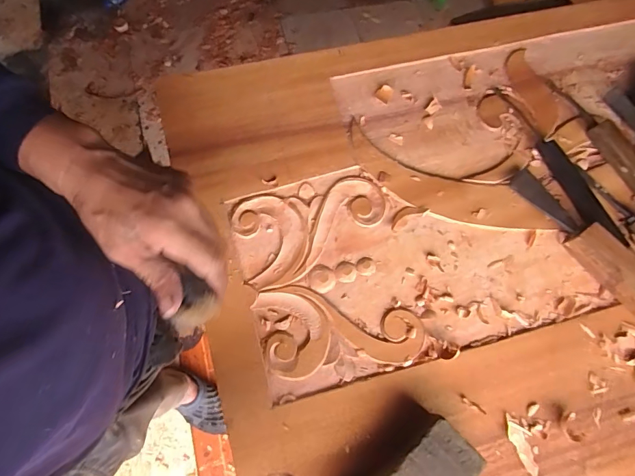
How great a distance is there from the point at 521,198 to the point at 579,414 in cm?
23.7

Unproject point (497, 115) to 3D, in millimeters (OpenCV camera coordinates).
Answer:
(230, -156, 530)

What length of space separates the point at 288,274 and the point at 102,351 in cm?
19.3

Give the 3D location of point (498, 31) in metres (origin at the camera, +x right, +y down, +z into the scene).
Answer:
(0.247, -0.283, 0.567)

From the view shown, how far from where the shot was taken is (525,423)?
1.363ft

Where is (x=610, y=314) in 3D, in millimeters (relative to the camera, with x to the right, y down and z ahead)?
(322, 84, 460)

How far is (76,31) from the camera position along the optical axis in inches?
61.88

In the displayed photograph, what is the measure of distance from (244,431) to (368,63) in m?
0.462

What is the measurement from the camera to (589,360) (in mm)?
441

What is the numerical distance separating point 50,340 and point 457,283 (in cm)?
38.6

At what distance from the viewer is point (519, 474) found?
40.2 cm

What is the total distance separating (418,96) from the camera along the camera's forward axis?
1.749 ft

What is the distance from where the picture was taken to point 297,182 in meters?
0.478

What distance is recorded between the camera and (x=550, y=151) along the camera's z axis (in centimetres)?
51.2

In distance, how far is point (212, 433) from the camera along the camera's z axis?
1.191m

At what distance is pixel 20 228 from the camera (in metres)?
0.283

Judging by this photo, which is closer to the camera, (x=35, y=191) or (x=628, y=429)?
(x=35, y=191)

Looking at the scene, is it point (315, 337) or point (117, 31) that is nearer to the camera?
point (315, 337)

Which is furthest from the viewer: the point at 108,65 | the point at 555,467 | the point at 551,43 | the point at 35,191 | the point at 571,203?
the point at 108,65

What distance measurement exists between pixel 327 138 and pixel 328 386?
0.936 feet

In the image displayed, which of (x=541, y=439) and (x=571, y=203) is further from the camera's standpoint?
(x=571, y=203)

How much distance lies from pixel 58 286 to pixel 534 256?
0.476 m

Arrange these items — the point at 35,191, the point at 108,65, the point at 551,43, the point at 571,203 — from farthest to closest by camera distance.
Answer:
the point at 108,65, the point at 551,43, the point at 571,203, the point at 35,191
